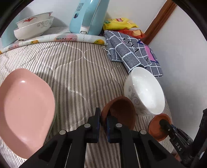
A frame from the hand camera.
Please report the distance between the lens and pixel (111, 144).
~126 millimeters
Please report the distance between the lens and the flowered mat at (58, 38).
~193 millimeters
Please report the distance between the lens and the white bowl at (143, 90).
~197 millimeters
Please report the distance between the lens and pixel (118, 80).
~211 millimeters
Please report the distance between the lens and pixel (141, 77).
~192 millimeters
Please report the distance between the lens and pixel (48, 67).
~157 millimeters
How far are pixel (126, 53) and the flowered mat at (58, 38) from each other?
~226 millimeters
Need depth of pixel (126, 53) from the camera.
~199 millimeters
